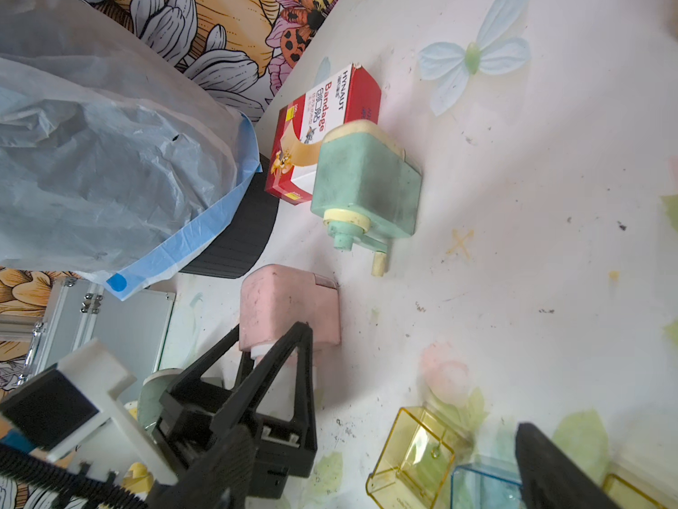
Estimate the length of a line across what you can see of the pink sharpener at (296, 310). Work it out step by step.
Physical span ≈ 8.5 cm
Edge pixels: (240, 313), (339, 308)
Apparent span = √((339 − 240)² + (313 − 308)²) = 99 px
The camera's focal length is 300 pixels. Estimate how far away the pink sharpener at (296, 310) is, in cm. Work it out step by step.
Distance = focal length × physical span ÷ apparent span = 300 × 8.5 ÷ 99 = 25.8 cm
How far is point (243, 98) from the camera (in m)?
0.50
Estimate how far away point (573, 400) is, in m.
0.17
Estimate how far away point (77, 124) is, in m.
0.24
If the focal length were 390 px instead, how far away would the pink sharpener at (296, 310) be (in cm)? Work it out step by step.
Distance = focal length × physical span ÷ apparent span = 390 × 8.5 ÷ 99 = 33.5 cm
